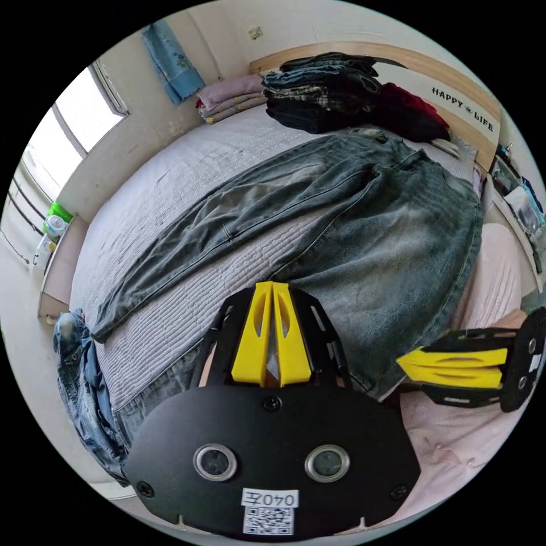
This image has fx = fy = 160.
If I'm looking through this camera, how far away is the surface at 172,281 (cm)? Maybe 28.9 centimeters.
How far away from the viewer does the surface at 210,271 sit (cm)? Maybe 28.3 centimeters.
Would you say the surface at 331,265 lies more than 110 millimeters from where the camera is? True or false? true
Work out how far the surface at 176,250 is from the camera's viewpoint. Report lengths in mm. 305 millimeters, roughly.
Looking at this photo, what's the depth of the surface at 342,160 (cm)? It's roughly 32.7 centimeters from the lens.
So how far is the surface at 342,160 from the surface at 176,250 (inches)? Roughly 17.9 inches in a straight line.
